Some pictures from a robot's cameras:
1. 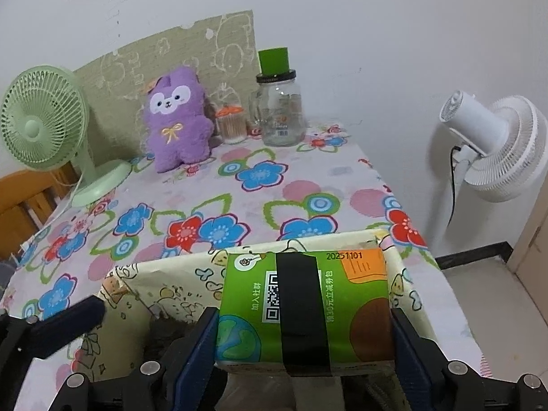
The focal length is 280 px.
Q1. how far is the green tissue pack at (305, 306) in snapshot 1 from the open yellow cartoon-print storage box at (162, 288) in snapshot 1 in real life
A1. About 12.0 cm apart.

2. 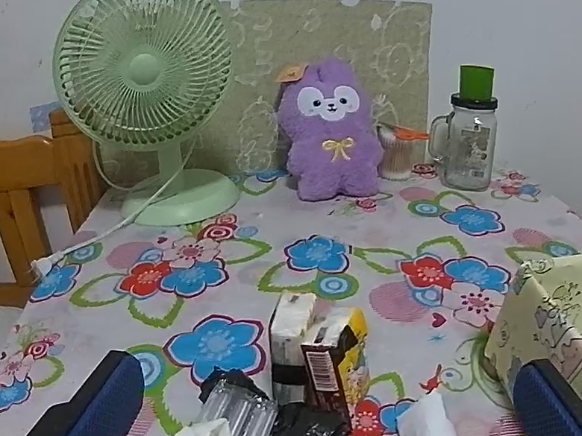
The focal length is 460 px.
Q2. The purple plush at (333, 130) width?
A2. My estimate is 12.4 cm.

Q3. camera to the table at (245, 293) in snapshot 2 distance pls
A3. It's roughly 44.5 cm from the lens.

